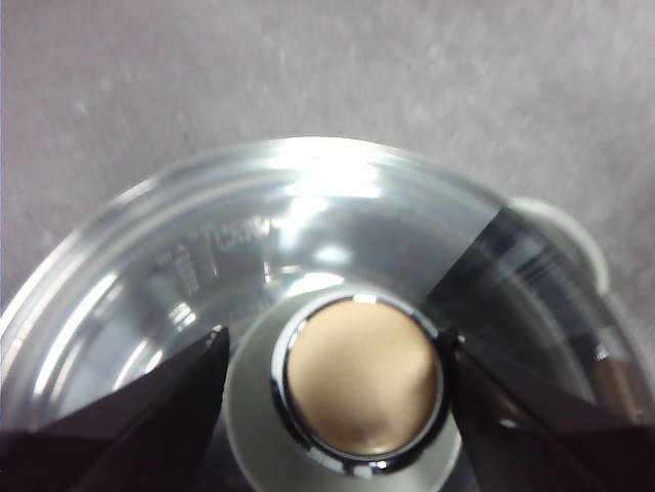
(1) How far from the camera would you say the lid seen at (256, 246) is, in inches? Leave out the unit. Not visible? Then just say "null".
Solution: 8.9
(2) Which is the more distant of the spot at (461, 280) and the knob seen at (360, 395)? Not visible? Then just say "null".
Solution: spot at (461, 280)
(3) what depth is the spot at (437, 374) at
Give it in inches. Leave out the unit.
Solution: 4.7
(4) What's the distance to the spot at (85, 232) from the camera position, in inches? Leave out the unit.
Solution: 7.4
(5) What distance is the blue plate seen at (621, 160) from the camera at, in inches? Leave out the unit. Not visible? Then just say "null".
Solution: null
